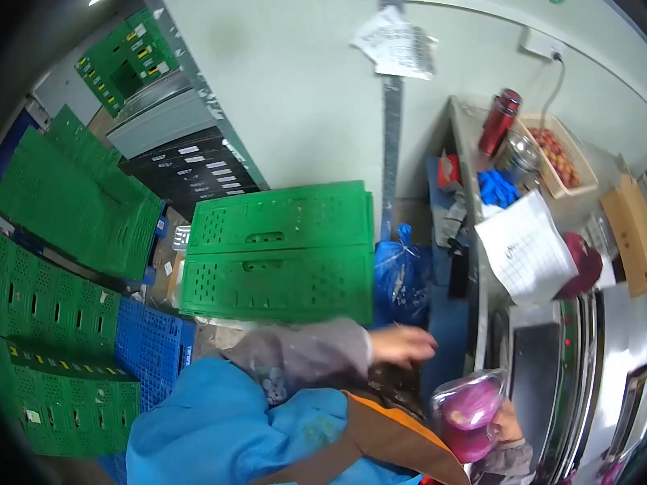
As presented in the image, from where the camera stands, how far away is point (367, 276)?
60.8cm

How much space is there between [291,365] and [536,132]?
1042 mm

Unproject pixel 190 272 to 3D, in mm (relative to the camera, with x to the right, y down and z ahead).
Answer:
(-440, 101, 735)

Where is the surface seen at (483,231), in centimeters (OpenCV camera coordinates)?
(38.9, -2.4, 51.8)

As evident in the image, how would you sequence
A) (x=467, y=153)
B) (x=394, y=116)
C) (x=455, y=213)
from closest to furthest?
(x=394, y=116), (x=467, y=153), (x=455, y=213)

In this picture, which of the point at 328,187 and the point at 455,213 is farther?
the point at 455,213

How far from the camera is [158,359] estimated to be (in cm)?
127.6

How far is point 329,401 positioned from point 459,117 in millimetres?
903

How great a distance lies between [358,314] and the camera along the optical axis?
577 mm

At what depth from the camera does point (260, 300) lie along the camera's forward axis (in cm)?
64.8

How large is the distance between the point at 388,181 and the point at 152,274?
6.152 feet

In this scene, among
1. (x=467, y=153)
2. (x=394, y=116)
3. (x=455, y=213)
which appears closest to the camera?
(x=394, y=116)

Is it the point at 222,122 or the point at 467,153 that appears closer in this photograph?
the point at 222,122

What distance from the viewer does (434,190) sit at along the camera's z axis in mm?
953

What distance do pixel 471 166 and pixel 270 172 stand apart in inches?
23.24

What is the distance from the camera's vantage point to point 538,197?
490mm

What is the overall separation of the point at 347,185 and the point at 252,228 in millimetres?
317

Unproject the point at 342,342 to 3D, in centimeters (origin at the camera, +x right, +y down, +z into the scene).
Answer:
(2.3, 12.9, 30.4)

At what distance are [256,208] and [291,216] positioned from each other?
0.414 feet

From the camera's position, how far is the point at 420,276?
102.2cm

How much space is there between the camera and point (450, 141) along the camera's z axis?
872 mm

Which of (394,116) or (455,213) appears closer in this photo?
(394,116)

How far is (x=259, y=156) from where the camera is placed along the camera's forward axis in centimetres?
63.2
